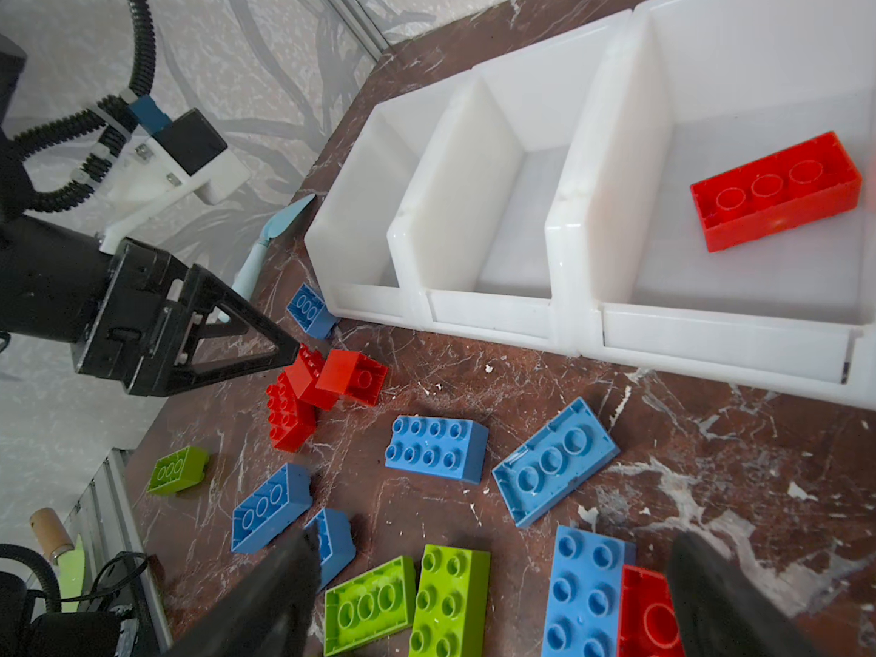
**From the camera's view, which side of the blue lego at (278, 503) should you push, left or right, to slide it toward the blue brick at (569, 447)?
(1) right
(2) left**
2

**If the lime green brick at (367, 604) were in the middle of the frame, which direction, right or left, would the camera turn to put the red lego at (796, 187) there instead?
(1) right
(2) left**
1

**If the photo were rotated a quarter turn clockwise, would the red lego at (796, 187) end up nearer the top or bottom?
(1) top
(2) bottom**
2

**Would a robot that believes the blue brick at (569, 447) is further right than the blue lego at (278, 503) in this view be mistaken?
(1) yes
(2) no**
2

**Reading the photo as a north-up map, which of the red lego at (796, 187) or the lime green brick at (367, 604) would you reach first when walking in from its northern edge?
(1) the red lego
(2) the lime green brick**
1

